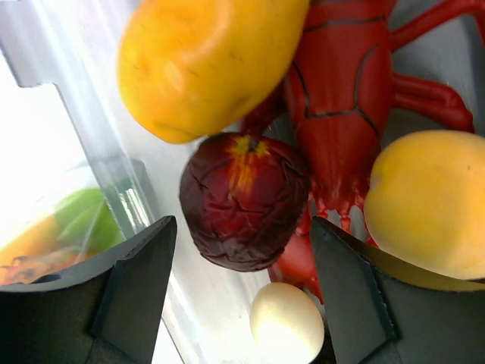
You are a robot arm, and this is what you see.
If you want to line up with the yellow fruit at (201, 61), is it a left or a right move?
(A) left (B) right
A
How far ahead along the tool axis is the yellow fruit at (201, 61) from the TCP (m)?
0.015 meters.
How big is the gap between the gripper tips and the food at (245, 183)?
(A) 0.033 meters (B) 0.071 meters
A
